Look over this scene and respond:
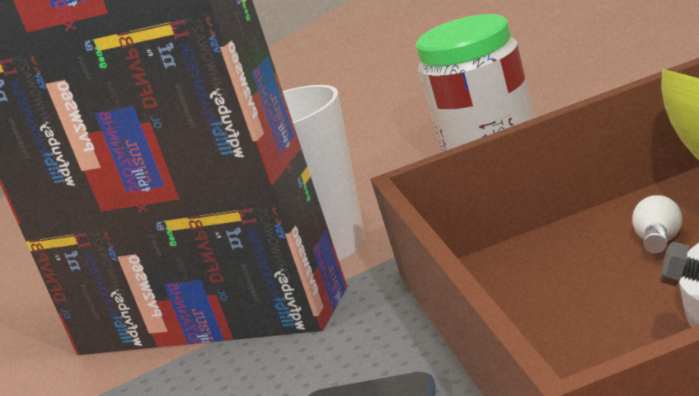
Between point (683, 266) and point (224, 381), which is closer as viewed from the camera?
point (683, 266)

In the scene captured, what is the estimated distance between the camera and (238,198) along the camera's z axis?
0.700 metres

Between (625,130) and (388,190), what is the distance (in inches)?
6.75

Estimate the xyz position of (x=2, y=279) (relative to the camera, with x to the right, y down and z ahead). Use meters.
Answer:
(-0.302, 0.071, 0.982)

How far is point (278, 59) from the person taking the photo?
4.551 ft

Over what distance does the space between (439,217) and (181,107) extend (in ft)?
0.610

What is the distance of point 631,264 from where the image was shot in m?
0.686

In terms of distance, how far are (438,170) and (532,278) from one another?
0.093m

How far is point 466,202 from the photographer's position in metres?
0.748

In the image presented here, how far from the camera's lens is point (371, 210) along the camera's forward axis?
0.884 metres

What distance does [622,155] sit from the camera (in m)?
0.763

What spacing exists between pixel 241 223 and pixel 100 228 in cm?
10.1

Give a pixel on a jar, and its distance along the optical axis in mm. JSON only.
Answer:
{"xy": [472, 79], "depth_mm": 824}

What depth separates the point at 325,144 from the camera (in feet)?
2.567

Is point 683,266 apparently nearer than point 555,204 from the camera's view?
Yes

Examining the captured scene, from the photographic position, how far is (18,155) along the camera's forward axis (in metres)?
0.734

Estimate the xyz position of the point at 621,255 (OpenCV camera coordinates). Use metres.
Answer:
(0.168, 0.035, 0.700)
